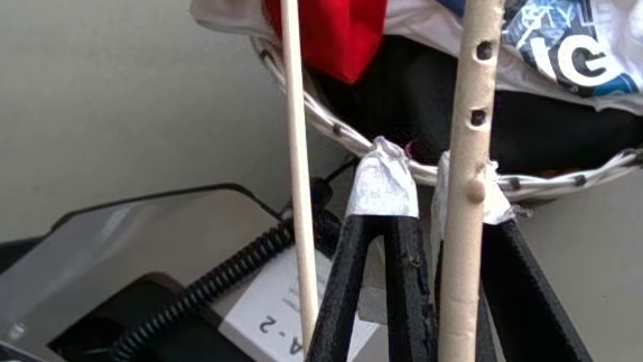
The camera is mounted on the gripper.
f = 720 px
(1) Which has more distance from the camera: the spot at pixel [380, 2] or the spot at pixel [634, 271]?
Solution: the spot at pixel [634, 271]
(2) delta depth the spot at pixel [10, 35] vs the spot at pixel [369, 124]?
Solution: 36.1 cm
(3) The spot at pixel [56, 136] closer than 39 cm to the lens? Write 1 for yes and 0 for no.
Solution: 0
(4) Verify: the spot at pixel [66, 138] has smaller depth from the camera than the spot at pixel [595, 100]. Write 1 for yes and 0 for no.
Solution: 0
